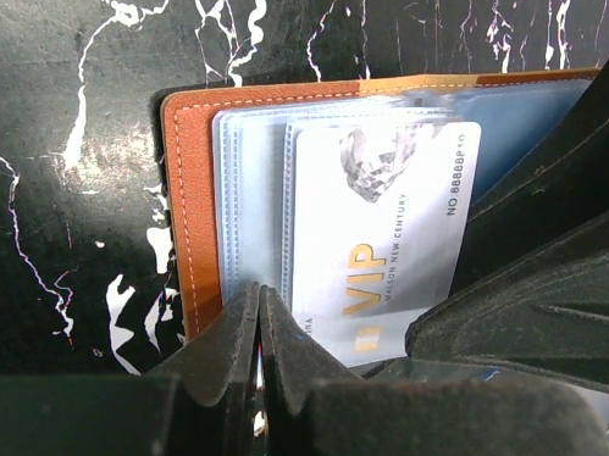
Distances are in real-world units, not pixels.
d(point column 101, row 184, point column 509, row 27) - 18.7 cm
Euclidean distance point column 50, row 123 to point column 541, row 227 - 14.5 cm
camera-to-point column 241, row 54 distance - 13.4 cm
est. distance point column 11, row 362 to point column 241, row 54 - 10.2 cm
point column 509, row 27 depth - 21.6 cm
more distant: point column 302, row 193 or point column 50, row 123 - Point column 302, row 193
